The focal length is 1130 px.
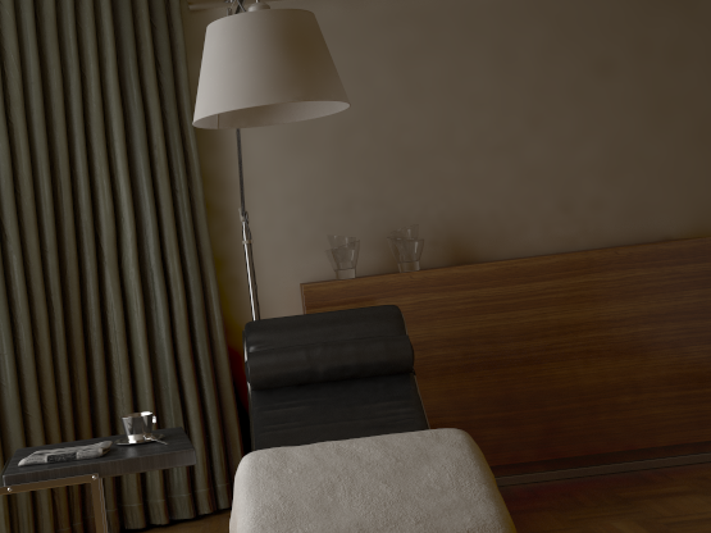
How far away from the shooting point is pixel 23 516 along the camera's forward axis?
3.96 meters

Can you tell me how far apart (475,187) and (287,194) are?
0.84 metres

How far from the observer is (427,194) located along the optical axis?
507 cm

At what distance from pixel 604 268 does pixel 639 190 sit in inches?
24.9

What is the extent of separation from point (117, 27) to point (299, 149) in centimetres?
98

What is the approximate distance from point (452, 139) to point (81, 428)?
2.06 meters

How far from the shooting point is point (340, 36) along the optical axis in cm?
504

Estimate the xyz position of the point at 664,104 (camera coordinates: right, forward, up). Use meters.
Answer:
(1.37, 5.15, 0.72)

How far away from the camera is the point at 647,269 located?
15.4ft

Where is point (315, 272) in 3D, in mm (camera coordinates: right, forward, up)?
(-178, 5036, -25)

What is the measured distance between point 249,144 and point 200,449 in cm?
136

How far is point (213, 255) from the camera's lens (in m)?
4.78

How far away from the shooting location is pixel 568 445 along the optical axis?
4671 mm

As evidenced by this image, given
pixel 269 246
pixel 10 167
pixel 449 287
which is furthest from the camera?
pixel 269 246

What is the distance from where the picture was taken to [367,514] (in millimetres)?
2612

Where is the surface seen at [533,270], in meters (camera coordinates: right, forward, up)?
(0.72, 4.66, -0.02)

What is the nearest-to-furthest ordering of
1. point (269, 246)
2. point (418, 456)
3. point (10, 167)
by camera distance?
point (418, 456)
point (10, 167)
point (269, 246)

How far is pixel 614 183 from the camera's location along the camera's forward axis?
16.8ft

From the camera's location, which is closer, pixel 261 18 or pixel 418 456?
pixel 418 456

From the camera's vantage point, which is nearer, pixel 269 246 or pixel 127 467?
pixel 127 467

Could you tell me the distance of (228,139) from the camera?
16.4 ft

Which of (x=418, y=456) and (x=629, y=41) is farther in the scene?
(x=629, y=41)

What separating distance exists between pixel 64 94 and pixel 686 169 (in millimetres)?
2736
